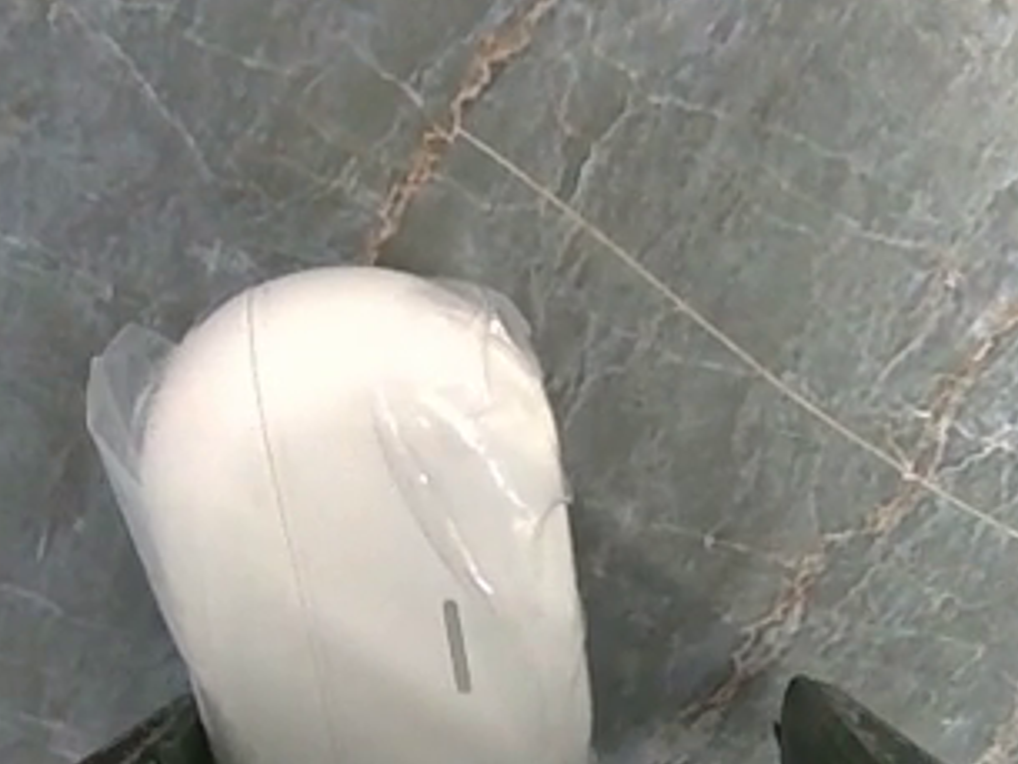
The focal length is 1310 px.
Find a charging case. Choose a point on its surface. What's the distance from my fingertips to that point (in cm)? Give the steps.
Where the fingertips would meet: at (505, 707), depth: about 14.9 cm
Charging case: at (348, 522), depth: about 11.9 cm
Ahead = object depth - fingertip depth = 11.9 - 14.9 = -3.0 cm
Right of the fingertips: about -1.4 cm
Down from the fingertips: about -2.1 cm
Total distance = sqrt(ahead^2 + right^2 + down^2) = sqrt((-3.0)^2 + (-1.4)^2 + (-2.1)^2) = 3.9 cm
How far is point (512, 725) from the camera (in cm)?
12.9
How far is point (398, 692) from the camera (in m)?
0.126
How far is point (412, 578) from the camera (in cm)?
12.2
